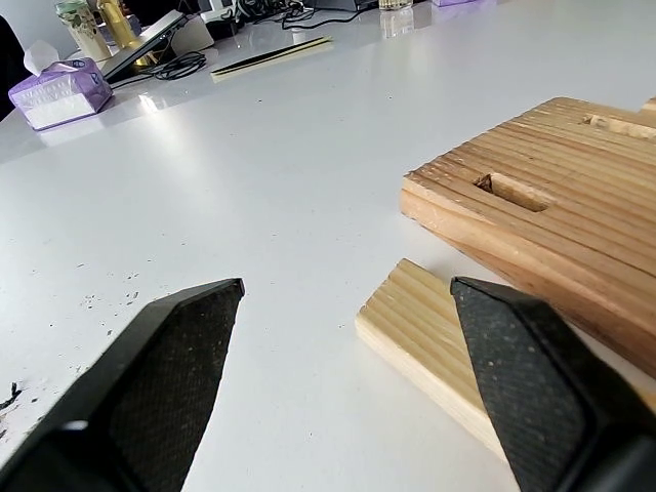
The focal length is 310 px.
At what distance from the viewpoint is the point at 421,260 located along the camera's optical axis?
0.163m

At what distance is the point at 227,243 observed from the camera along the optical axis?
0.651 feet

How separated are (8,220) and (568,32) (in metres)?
0.640

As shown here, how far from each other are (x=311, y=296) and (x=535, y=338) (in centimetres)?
11.0

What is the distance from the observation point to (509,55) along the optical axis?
1.167ft

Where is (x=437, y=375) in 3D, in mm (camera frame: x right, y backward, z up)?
(32, -101, -36)

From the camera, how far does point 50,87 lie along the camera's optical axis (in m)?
0.418

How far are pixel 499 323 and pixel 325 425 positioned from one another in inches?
2.96

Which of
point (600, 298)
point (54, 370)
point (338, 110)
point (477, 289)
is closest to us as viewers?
point (477, 289)

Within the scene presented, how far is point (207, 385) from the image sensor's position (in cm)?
7.5

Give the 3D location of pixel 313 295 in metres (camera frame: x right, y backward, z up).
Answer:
(-0.013, -0.158, -0.015)

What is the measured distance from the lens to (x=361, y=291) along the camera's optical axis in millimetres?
155

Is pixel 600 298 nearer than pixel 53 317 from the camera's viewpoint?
Yes

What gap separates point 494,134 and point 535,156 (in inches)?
1.26

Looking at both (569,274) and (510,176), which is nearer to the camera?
(569,274)

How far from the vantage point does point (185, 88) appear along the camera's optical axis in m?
0.498

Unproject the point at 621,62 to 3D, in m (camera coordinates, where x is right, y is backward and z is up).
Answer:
(0.278, -0.298, 0.201)

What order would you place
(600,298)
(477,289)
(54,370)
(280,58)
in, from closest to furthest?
(477,289) < (600,298) < (54,370) < (280,58)

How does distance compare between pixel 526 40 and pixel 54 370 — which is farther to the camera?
pixel 526 40

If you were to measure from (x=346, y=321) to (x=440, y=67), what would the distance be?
0.362 m

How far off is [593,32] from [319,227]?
0.449m

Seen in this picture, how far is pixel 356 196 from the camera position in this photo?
0.699 feet

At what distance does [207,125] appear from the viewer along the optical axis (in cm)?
35.7
